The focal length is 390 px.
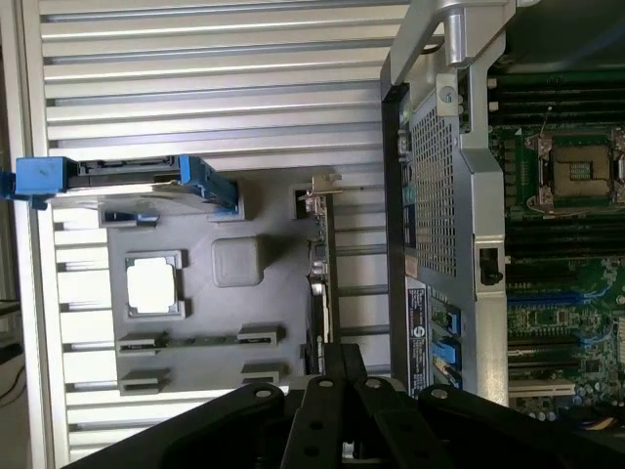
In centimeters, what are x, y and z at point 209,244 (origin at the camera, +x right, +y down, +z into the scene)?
(-9.7, 0.6, 36.6)

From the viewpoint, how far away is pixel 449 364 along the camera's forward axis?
23.7 centimetres

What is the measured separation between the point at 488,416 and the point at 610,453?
2.3cm

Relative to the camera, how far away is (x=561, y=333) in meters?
0.354

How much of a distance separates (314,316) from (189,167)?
14.8 cm

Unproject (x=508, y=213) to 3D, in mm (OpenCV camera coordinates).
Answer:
(180, -23, 351)

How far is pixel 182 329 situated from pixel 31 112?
25.9 centimetres

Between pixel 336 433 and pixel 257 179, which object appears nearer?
pixel 336 433

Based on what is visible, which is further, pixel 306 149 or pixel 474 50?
pixel 306 149

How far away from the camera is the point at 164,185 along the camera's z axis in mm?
219

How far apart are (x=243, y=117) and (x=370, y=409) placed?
1.093 ft

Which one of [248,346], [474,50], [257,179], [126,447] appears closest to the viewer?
[126,447]

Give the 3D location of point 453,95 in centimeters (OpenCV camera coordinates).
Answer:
(8.0, -8.1, 21.5)

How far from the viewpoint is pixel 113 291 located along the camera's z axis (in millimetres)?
364

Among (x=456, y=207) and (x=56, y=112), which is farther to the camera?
(x=56, y=112)

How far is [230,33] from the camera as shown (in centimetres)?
37.1

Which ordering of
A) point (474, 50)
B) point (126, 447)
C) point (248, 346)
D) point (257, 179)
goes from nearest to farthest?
1. point (126, 447)
2. point (474, 50)
3. point (248, 346)
4. point (257, 179)

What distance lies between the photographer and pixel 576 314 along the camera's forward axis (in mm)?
353

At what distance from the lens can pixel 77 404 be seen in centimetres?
37.5

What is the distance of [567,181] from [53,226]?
0.490m

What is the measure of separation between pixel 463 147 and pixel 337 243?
180mm

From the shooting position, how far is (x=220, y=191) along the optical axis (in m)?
0.274

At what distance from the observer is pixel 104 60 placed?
375 mm
